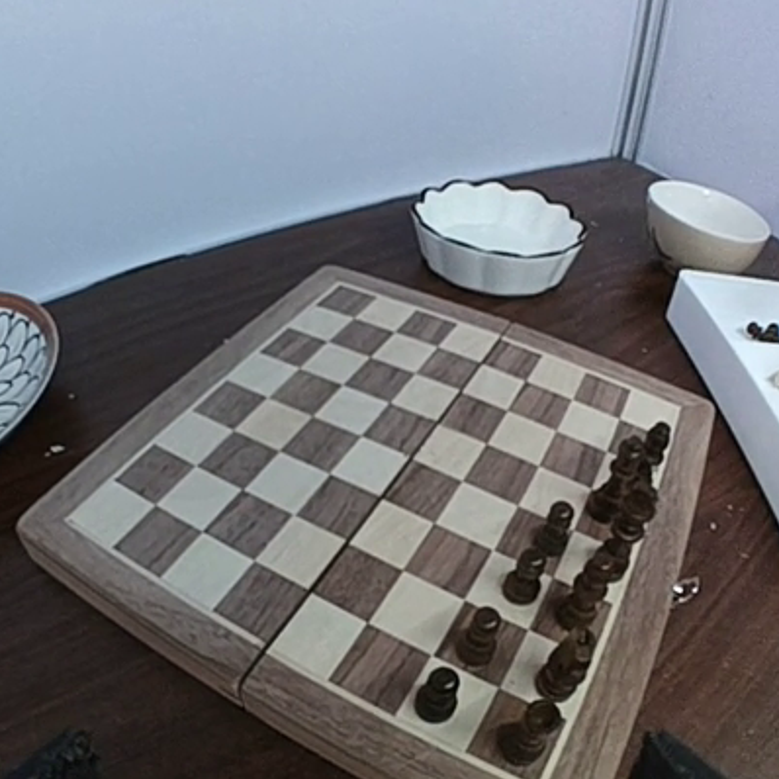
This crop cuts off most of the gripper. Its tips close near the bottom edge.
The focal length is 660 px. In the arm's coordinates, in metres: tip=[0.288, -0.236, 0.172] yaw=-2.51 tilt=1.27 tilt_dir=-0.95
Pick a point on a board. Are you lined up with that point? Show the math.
Board: pixel (300, 521)
Where the gripper would land if lowered straight down: below the picture
Error right in the picture ≈ -0.028 m
Error up in the picture ≈ 0.162 m
Picture right, in the arm's axes = (cos(yaw), sin(yaw)) = (cos(-2.51), sin(-2.51)) = (-0.807, -0.590)
Picture up, in the arm's axes = (-sin(yaw), cos(yaw)) = (0.590, -0.807)
Move = error right × picture right + error up × picture up = -0.028 × (-0.807, -0.590) + 0.162 × (0.590, -0.807) = (0.118, -0.114) m
New position = tip + move = (0.288, -0.236) + (0.118, -0.114) = (0.406, -0.350) m
Distance to move = √(0.118² + (-0.114)²) = 0.164 m
Lined up (within 0.02 m)? 0.164 ≥ 0.02, so no
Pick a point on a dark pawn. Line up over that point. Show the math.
Dark pawn: pixel (435, 697)
Where the gripper would land if lowered straight down: below the picture
Error right in the picture ≈ 0.028 m
Error up in the picture ≈ 0.072 m
Picture right, in the arm's axes = (cos(yaw), sin(yaw)) = (cos(-2.51), sin(-2.51)) = (-0.807, -0.590)
Picture up, in the arm's axes = (-sin(yaw), cos(yaw)) = (0.590, -0.807)
Move = error right × picture right + error up × picture up = 0.028 × (-0.807, -0.590) + 0.072 × (0.590, -0.807) = (0.020, -0.075) m
New position = tip + move = (0.288, -0.236) + (0.020, -0.075) = (0.308, -0.311) m
Distance to move = √(0.020² + (-0.075)²) = 0.078 m
Already lined up (within 0.02 m)? 0.078 ≥ 0.02, so no
